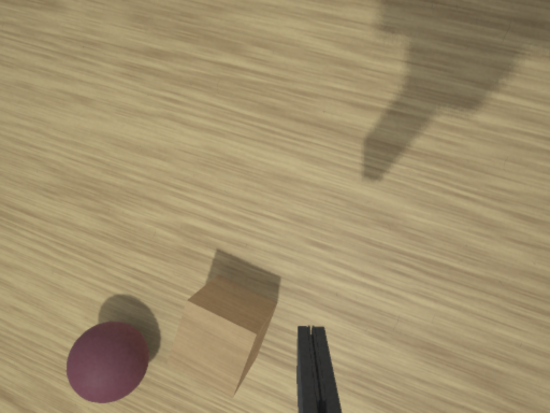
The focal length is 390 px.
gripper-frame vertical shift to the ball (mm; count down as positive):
74
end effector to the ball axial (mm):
112
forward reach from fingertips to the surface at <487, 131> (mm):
102
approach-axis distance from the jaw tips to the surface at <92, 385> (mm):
106
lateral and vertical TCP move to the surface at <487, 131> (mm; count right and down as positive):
(107, -80)
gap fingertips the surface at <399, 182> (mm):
138
